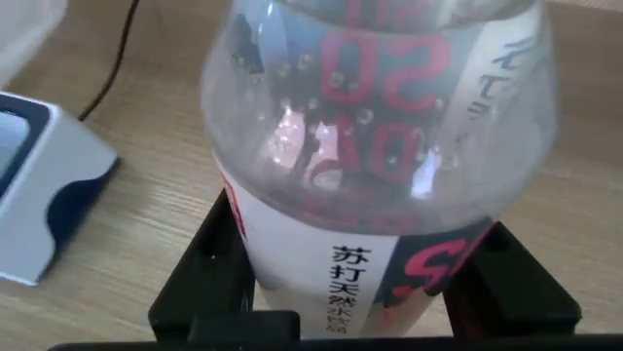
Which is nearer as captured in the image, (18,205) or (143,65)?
(18,205)

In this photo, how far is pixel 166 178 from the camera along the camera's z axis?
0.260 meters

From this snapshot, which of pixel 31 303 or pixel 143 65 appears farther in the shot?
pixel 143 65

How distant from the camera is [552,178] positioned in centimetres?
25.3

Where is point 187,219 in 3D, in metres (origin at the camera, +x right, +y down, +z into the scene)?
(-0.093, 0.035, 0.241)

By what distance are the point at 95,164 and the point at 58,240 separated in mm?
59

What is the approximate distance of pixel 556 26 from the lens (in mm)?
318

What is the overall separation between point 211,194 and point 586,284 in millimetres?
277

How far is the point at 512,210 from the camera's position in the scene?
24.2 cm

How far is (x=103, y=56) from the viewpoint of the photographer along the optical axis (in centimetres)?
32.5

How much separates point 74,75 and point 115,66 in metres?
0.042

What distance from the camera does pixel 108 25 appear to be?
344 millimetres

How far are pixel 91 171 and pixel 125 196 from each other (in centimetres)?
3.0

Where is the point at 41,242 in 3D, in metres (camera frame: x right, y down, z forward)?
(-0.181, 0.047, 0.213)

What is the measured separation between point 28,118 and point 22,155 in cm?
3.0

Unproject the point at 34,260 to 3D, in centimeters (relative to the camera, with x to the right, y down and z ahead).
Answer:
(-18.4, 5.9, 21.1)

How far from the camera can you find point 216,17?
13.67 inches

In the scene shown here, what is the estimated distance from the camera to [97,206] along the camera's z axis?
0.809 ft

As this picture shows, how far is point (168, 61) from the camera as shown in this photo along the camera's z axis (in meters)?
0.319

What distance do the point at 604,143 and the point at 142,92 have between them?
41.5cm

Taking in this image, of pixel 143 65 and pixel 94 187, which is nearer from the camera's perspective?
pixel 94 187
